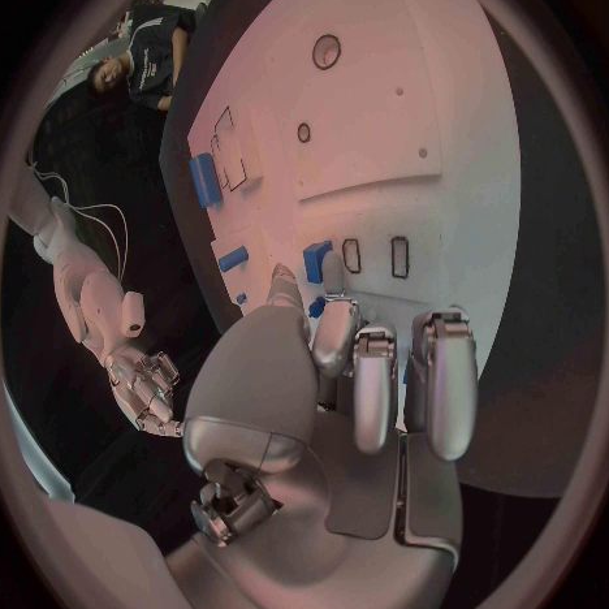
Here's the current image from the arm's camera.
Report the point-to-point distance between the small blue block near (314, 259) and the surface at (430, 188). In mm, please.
90 mm
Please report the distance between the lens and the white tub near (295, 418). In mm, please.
can't see any white tub
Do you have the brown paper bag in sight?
no
